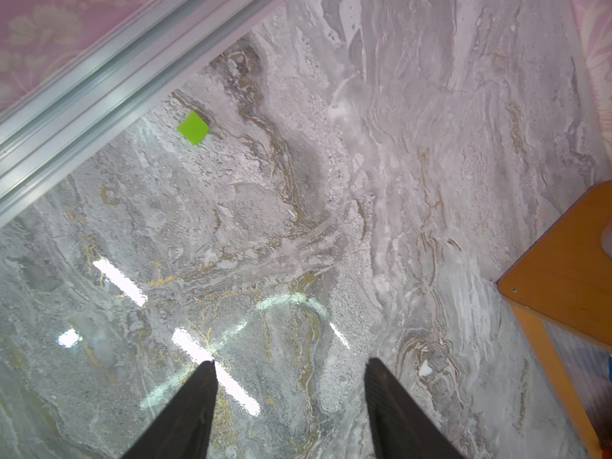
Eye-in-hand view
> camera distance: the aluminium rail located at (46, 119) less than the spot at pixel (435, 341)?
Yes.
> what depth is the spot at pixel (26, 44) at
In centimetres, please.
Approximately 16.1 centimetres.
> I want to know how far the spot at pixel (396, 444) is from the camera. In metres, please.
Approximately 0.073 metres.
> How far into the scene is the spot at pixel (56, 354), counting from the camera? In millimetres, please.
It's 200 millimetres away.
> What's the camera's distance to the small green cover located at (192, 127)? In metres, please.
0.188 metres or so.
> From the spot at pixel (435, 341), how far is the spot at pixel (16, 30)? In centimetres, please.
~44.5 centimetres
